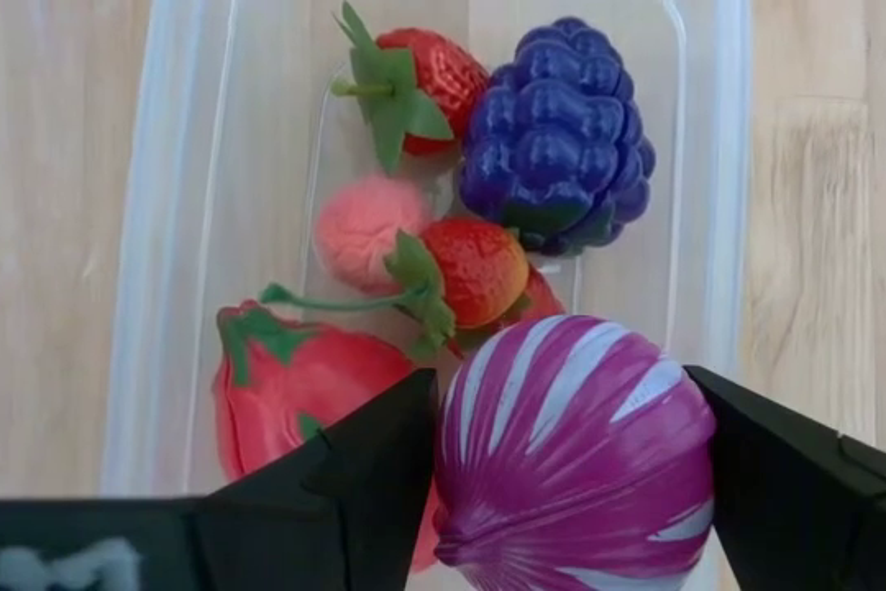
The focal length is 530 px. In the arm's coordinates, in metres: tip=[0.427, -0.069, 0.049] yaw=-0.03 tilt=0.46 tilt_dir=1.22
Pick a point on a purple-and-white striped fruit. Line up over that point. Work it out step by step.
Purple-and-white striped fruit: pixel (573, 444)
Where the gripper would land: (557, 390)
Gap right in the picture ~ -0.006 m (as if seen from straight overhead; perspective puts the point's pixel right of the landing spot)
Gap up in the picture ~ -0.004 m
Picture right, in the arm's axes = (cos(yaw), sin(yaw)) = (cos(-0.03), sin(-0.03)) = (1.000, -0.030)
Picture up, in the arm's axes = (-sin(yaw), cos(yaw)) = (0.030, 1.000)
Move = gap right * picture right + gap up * picture up = -0.006 * (1.000, -0.030) + (-0.004) * (0.030, 1.000) = (-0.006, -0.004) m
Goal = tip + move = (0.427, -0.069) + (-0.006, -0.004) = (0.421, -0.073) m
Length of the move = sqrt((-0.006)**2 + (-0.004)**2) = 0.007 m
Already lined up (within 0.02 m)? 0.007 < 0.02, so yes
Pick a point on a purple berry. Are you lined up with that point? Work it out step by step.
Purple berry: pixel (552, 140)
Where the gripper would land: (557, 390)
Gap right in the picture ~ -0.001 m
Gap up in the picture ~ 0.054 m
Picture right, in the arm's axes = (cos(yaw), sin(yaw)) = (cos(-0.03), sin(-0.03)) = (1.000, -0.030)
Picture up, in the arm's axes = (-sin(yaw), cos(yaw)) = (0.030, 1.000)
Move = gap right * picture right + gap up * picture up = -0.001 * (1.000, -0.030) + 0.054 * (0.030, 1.000) = (0.001, 0.054) m
Goal = tip + move = (0.427, -0.069) + (0.001, 0.054) = (0.428, -0.015) m
Length of the move = sqrt(0.001**2 + 0.054**2) = 0.054 m
Lined up (within 0.02 m)? 0.054 >= 0.02, so no
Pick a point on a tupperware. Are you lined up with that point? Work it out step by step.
Tupperware: pixel (173, 247)
Where the gripper would land: (557, 390)
Gap right in the picture ~ -0.096 m
Gap up in the picture ~ 0.035 m
Picture right, in the arm's axes = (cos(yaw), sin(yaw)) = (cos(-0.03), sin(-0.03)) = (1.000, -0.030)
Picture up, in the arm's axes = (-sin(yaw), cos(yaw)) = (0.030, 1.000)
Move = gap right * picture right + gap up * picture up = -0.096 * (1.000, -0.030) + 0.035 * (0.030, 1.000) = (-0.095, 0.038) m
Goal = tip + move = (0.427, -0.069) + (-0.095, 0.038) = (0.332, -0.031) m
Length of the move = sqrt((-0.095)**2 + 0.038**2) = 0.102 m
Lined up (within 0.02 m)? 0.102 >= 0.02, so no
